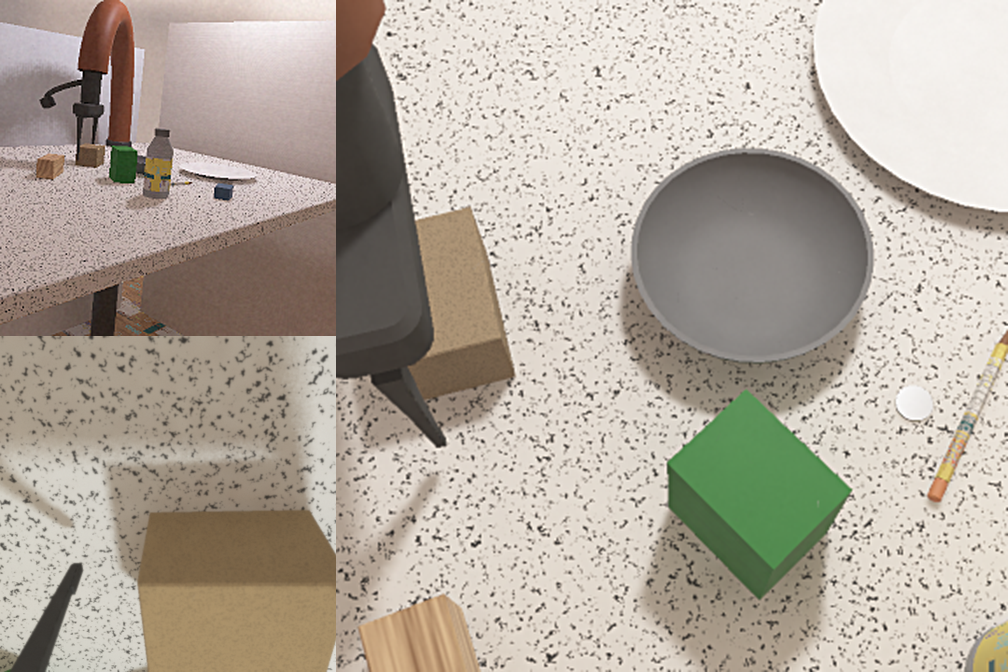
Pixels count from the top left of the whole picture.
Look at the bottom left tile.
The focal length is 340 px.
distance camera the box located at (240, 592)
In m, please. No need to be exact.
Approx. 0.12 metres
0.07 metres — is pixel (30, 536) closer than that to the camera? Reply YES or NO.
NO
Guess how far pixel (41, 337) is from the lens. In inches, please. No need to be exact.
Approx. 5 inches
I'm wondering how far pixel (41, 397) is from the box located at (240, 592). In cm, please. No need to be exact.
Approx. 11 centimetres
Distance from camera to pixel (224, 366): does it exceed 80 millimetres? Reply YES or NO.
YES
